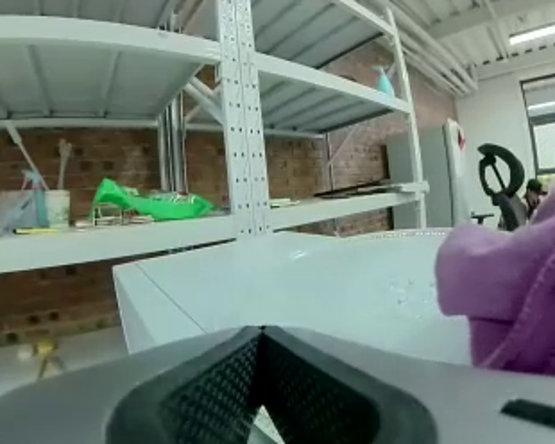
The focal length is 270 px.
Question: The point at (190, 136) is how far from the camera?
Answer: 1212 millimetres

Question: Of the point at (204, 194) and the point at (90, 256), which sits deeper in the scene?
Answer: The point at (204, 194)

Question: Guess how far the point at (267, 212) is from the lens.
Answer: 669 millimetres

